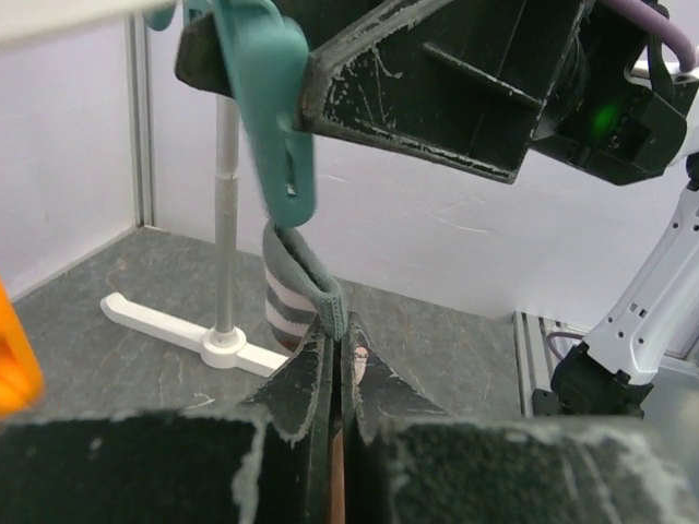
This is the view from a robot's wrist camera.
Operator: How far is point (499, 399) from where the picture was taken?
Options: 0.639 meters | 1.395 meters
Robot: 0.639 meters
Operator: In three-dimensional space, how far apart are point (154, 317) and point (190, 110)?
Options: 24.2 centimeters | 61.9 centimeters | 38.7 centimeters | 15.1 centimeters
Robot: 38.7 centimeters
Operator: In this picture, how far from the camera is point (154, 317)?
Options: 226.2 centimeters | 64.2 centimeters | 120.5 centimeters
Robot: 64.2 centimeters
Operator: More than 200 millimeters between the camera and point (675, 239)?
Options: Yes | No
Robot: Yes
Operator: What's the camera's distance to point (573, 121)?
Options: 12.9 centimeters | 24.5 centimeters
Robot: 24.5 centimeters
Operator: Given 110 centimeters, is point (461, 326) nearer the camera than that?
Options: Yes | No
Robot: Yes
